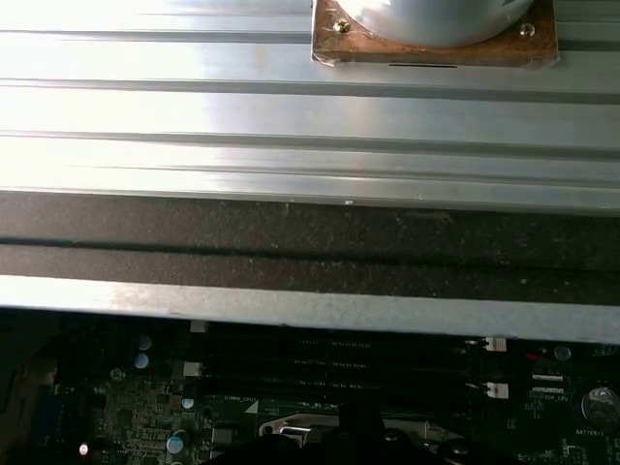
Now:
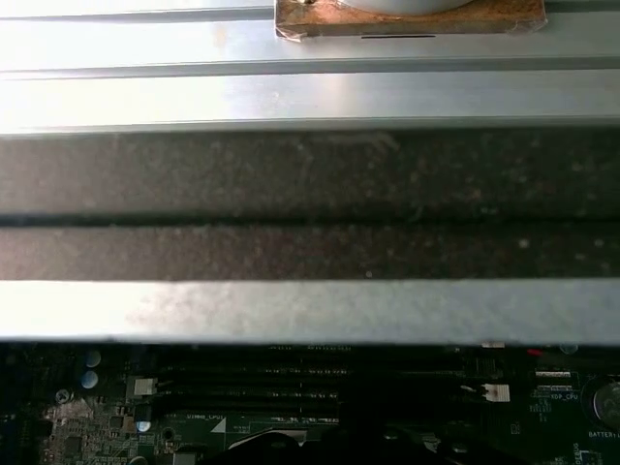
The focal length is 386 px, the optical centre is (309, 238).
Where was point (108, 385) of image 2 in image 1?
[154, 366]
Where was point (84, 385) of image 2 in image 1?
[137, 365]
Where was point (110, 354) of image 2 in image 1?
[159, 340]
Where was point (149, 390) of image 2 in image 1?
[196, 372]
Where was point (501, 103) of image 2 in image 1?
[514, 131]
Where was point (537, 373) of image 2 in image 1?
[533, 376]
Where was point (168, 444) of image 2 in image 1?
[206, 420]
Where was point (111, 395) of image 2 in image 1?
[158, 376]
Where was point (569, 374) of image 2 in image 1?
[561, 378]
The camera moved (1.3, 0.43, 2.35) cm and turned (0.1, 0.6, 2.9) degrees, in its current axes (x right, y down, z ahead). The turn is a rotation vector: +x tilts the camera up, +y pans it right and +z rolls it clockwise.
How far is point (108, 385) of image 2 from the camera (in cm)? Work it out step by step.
In image 1: (154, 366)
Lens distortion: small
Without the rotation = (154, 366) rotated by (-0.1, -0.6, -2.9) degrees = (156, 375)
Disparity in x = 156 − 108 = 48 px
Pixels from centre = 156 − 309 = -153 px
Depth = (focal length × move right − pixels from centre × move ahead) ÷ disparity = (386 × 1.3 − (-153) × 2.35) ÷ 48 = (501.8 − (-359.55)) ÷ 48 = 861.35 ÷ 48 = 17.9 cm
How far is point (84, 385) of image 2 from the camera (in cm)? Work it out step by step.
In image 1: (137, 365)
Lens distortion: small
Without the rotation = (137, 365) rotated by (-0.1, -0.6, -2.9) degrees = (139, 375)
Disparity in x = 139 − 84 = 55 px
Pixels from centre = 139 − 309 = -170 px
Depth = (focal length × move right − pixels from centre × move ahead) ÷ disparity = (386 × 1.3 − (-170) × 2.35) ÷ 55 = (501.8 − (-399.5)) ÷ 55 = 901.3 ÷ 55 = 16.4 cm
